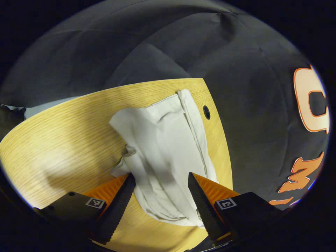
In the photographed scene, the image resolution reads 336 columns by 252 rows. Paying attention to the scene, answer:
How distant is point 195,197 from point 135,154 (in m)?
0.098

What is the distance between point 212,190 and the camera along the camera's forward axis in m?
0.088

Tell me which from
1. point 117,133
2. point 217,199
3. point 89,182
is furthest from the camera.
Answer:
point 117,133

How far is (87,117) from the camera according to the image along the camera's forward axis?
0.392 ft

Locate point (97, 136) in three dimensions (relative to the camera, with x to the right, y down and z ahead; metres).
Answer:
(-0.092, 0.015, 0.124)

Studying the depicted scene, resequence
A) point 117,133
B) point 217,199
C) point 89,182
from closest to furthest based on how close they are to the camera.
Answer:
point 217,199, point 89,182, point 117,133

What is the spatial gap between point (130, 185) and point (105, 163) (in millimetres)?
46

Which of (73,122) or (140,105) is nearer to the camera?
(73,122)

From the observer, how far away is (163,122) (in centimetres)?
20.3

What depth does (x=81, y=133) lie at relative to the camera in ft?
0.358

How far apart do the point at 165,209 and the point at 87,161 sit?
0.535 feet

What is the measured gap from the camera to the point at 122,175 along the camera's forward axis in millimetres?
119

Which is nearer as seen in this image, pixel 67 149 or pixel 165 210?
pixel 67 149

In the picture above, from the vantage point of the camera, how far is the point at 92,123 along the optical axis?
0.124 meters

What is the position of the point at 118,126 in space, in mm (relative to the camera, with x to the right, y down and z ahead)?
(-68, 0, 144)

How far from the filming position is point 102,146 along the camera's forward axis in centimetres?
12.6

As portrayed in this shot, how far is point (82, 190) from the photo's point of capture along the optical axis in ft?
0.279

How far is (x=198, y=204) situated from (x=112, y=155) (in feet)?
0.412

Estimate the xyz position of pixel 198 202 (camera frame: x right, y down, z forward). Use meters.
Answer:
(0.032, 0.087, 0.085)

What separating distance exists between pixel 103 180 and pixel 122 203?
0.172 feet

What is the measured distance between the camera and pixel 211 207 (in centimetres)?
6.0

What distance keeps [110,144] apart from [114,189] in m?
0.071

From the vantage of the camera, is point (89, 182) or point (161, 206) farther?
point (161, 206)
